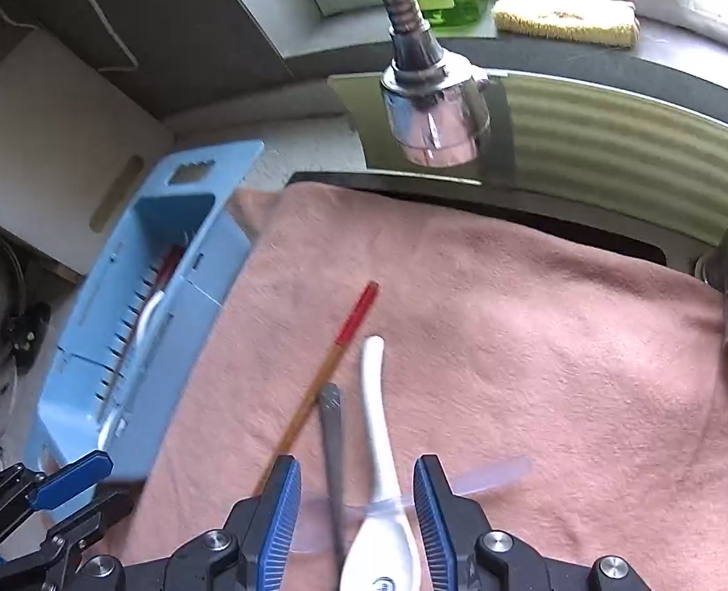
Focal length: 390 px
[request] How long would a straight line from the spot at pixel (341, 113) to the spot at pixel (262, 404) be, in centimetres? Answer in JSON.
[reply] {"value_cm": 34.1}
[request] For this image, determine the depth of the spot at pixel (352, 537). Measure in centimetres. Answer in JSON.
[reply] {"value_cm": 19.1}
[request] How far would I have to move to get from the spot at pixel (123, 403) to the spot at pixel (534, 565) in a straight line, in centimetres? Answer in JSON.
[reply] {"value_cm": 28.0}
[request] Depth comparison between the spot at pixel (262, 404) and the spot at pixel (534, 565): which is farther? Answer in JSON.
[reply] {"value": "spot at pixel (262, 404)"}
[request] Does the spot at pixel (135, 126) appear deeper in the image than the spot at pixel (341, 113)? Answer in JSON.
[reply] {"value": true}
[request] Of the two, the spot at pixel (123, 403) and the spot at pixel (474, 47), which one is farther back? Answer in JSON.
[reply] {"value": "spot at pixel (474, 47)"}
